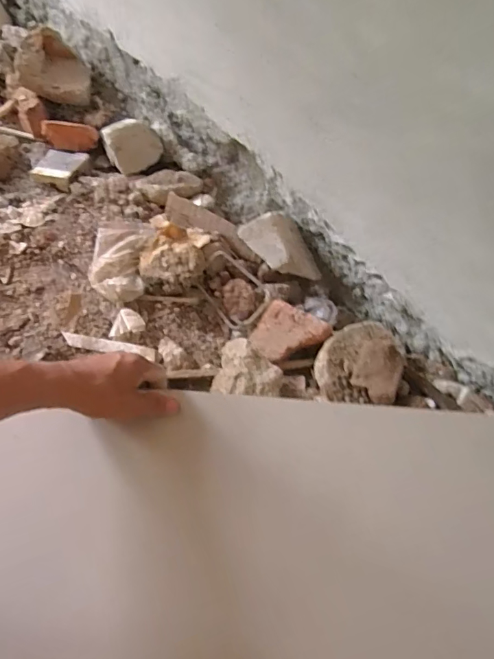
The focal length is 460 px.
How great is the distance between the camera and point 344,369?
0.54 meters

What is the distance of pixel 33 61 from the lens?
0.74 metres

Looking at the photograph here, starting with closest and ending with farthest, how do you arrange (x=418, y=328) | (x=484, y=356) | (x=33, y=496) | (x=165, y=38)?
(x=33, y=496) → (x=484, y=356) → (x=418, y=328) → (x=165, y=38)

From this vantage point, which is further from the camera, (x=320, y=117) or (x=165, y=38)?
(x=165, y=38)

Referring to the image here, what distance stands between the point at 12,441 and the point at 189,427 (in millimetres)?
177

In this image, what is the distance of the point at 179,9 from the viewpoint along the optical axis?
1.886 feet

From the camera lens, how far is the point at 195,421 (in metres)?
0.49

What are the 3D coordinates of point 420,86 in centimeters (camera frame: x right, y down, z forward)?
(14.5, -20.4, 38.1)

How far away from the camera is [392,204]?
0.48m

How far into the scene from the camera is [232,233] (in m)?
0.64

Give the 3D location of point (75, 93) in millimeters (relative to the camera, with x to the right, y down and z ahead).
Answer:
(-290, -401, 758)

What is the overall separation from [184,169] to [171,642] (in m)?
0.58

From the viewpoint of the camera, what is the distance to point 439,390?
529mm

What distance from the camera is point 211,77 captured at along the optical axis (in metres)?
0.59

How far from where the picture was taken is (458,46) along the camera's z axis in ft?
1.10

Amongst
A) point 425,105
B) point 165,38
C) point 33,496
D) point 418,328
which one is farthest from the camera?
point 165,38

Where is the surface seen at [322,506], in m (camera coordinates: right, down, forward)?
(0.073, 0.173, 0.466)

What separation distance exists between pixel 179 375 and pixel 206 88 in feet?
1.27

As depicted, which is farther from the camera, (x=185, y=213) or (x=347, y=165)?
(x=185, y=213)

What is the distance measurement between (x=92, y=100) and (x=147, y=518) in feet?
2.26

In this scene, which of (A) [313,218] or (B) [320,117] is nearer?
(B) [320,117]

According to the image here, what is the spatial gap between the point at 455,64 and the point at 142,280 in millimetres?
411

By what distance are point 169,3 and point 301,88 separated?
0.25 metres
